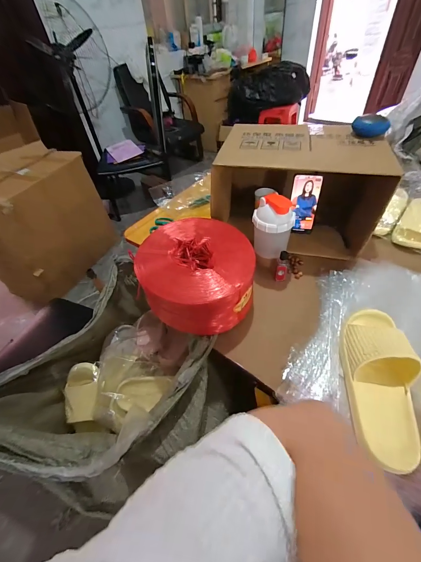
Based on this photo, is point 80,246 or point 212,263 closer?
point 212,263

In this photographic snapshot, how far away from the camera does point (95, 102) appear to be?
2272 millimetres

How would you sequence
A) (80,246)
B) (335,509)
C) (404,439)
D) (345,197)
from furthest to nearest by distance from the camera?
1. (80,246)
2. (345,197)
3. (404,439)
4. (335,509)

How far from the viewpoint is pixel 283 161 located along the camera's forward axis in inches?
22.23

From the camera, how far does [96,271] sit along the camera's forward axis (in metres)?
1.900

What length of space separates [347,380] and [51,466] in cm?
55.3

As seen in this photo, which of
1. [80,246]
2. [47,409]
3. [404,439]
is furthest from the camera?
[80,246]

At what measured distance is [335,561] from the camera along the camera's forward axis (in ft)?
0.440

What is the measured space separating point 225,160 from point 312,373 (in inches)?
19.25

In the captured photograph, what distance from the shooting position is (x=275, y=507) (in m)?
0.152

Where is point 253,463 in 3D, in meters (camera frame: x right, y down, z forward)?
(0.028, 0.120, 0.164)

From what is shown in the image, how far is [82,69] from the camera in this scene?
2053mm

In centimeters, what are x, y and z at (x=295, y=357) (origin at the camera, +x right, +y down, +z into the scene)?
(16.6, 14.8, 48.4)

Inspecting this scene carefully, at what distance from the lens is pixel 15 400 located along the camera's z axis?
543 millimetres

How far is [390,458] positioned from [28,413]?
0.710 meters

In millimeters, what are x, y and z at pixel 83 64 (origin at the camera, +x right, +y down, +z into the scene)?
(-1032, -1756, 2027)

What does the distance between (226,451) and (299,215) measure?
669 millimetres

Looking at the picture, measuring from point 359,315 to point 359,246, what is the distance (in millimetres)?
249

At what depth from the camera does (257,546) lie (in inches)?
5.55

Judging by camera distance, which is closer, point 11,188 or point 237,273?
point 237,273

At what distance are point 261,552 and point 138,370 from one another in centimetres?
63.3

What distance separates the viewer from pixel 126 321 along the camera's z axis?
0.896 m
